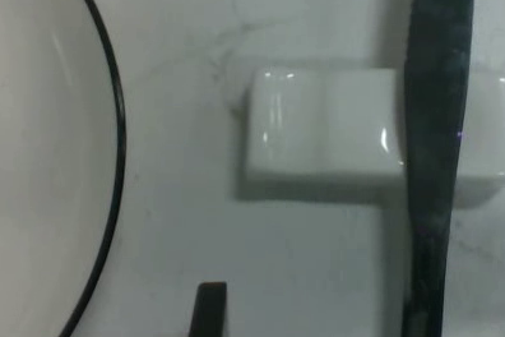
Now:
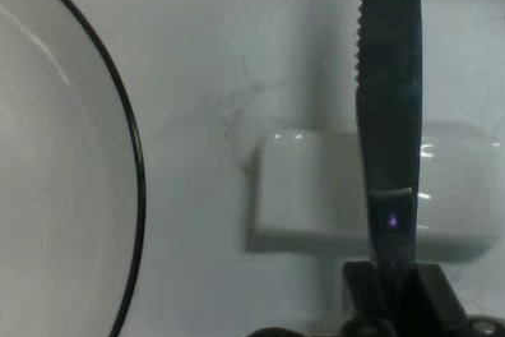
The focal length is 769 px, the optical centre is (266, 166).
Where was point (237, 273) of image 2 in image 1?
[229, 223]
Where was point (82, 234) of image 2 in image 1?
[63, 182]
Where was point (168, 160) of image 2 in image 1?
[155, 105]
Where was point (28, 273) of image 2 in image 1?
[7, 225]
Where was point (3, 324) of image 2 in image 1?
out of view
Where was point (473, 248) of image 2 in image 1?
[481, 192]
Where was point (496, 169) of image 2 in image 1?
[503, 105]
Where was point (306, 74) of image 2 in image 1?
[300, 13]
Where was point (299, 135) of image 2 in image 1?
[291, 74]
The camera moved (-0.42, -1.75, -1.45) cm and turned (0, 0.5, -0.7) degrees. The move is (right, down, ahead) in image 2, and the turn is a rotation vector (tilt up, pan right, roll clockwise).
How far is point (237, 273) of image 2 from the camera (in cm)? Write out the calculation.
In image 1: (229, 223)
Lens distortion: small
Corrected for the turn = (229, 223) rotated by (0, -0.5, 0.7) degrees = (222, 223)
Parallax in y = 223 − 273 = -50 px
Pixels from centre = 223 − 166 = 57 px
Depth = (focal length × move down − pixels from centre × move ahead) ÷ parallax = (769 × (-1.75) − 57 × (-1.45)) ÷ (-50) = (-1345.75 − (-82.65)) ÷ (-50) = -1263.1 ÷ (-50) = 25.3 cm
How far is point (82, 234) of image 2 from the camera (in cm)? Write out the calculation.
In image 1: (63, 182)
Lens distortion: small
Corrected for the turn = (63, 182) rotated by (0, -0.5, 0.7) degrees = (56, 180)
Parallax in y = 180 − 234 = -54 px
Pixels from centre = 180 − 166 = 14 px
Depth = (focal length × move down − pixels from centre × move ahead) ÷ parallax = (769 × (-1.75) − 14 × (-1.45)) ÷ (-54) = (-1345.75 − (-20.3)) ÷ (-54) = -1325.45 ÷ (-54) = 24.5 cm
